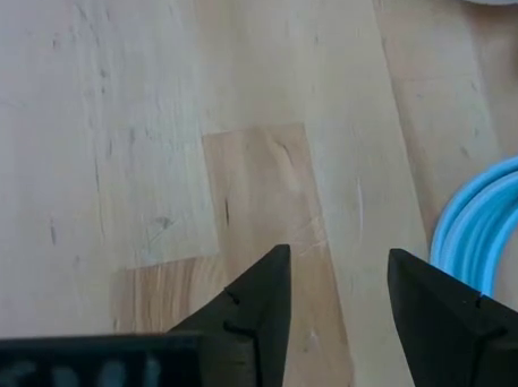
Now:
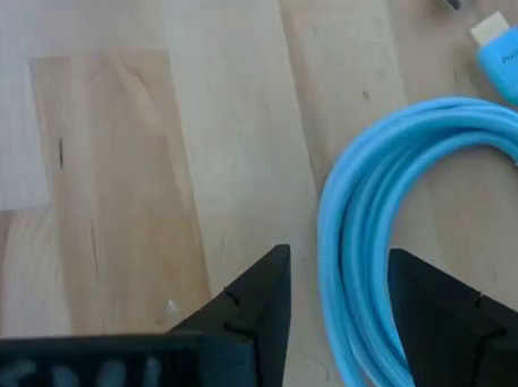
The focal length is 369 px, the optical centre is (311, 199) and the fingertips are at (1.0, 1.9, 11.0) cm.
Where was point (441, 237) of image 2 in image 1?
out of view
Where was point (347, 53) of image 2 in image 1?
[447, 116]
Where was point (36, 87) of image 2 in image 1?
[208, 158]
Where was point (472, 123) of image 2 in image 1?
out of view
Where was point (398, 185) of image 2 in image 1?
[500, 232]
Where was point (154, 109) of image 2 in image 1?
[294, 172]
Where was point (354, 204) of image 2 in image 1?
[461, 250]
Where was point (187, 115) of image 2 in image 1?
[320, 177]
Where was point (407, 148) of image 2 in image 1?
[507, 198]
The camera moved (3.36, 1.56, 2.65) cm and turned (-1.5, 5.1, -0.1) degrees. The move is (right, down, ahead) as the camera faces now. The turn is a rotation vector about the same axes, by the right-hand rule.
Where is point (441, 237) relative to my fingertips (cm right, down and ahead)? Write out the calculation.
Same point in image 1: out of view, so can't triangulate
Depth by eye ≈ 14.9 cm
Right of the camera = (x − centre x) × depth / focal length = (441 − 311) × 14.9 / 369 = 5.2 cm
Down from the camera = (y − centre y) × depth / focal length = (237 − 199) × 14.9 / 369 = 1.5 cm
Offset = (right, down, depth) − fingertips = (5.2, 1.5, 14.9) − (1.0, 1.9, 11.0) = (4.2, -0.4, 3.9) cm
Would the fingertips close on that exact spot? no
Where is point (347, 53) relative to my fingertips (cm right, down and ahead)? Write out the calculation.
Same point in image 1: (447, 116)
Lens distortion: small
With the camera's turn undone = (447, 116) rotated by (1.5, -5.1, 0.1) degrees = (412, 108)
Parallax in x = 412 − 347 = 65 px
Pixels from centre = 412 − 311 = 101 px
Depth = (focal length × move right − pixels from centre × move ahead) / parallax = (369 × 3.36 − 101 × 2.65) / 65 = (1239.84 − 267.65) / 65 = 972.19 / 65 = 15.0 cm
Right of the camera = (x − centre x) × depth / focal length = (347 − 311) × 15.0 / 369 = 1.5 cm
Down from the camera = (y − centre y) × depth / focal length = (53 − 199) × 15.0 / 369 = -5.9 cm
Offset = (right, down, depth) − fingertips = (1.5, -5.9, 15.0) − (1.0, 1.9, 11.0) = (0.5, -7.8, 4.0) cm
Would the fingertips close on that exact spot? no
